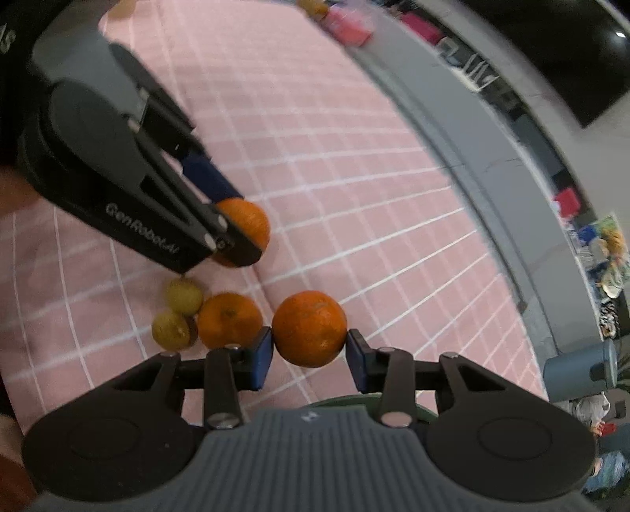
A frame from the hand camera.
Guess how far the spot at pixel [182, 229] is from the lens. Maybe 0.106 m.
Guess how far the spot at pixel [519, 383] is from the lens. Maybe 0.321 m.
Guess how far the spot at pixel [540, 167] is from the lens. Maybe 1.215 m.
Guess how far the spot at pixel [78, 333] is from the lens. Maybe 0.156 m.
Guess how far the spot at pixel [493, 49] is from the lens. Maybe 1.101 m.
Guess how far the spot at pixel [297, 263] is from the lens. Maybe 0.252 m.
